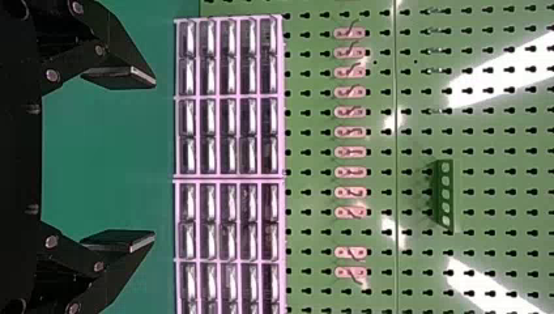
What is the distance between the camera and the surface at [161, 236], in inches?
I'd say 20 inches.
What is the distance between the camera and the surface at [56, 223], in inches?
I'd say 12 inches.
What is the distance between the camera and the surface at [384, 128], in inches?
I'd say 27 inches.
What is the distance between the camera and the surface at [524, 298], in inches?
I'd say 27 inches.
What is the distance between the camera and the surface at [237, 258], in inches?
I'd say 22 inches.
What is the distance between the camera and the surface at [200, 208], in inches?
I'd say 22 inches.
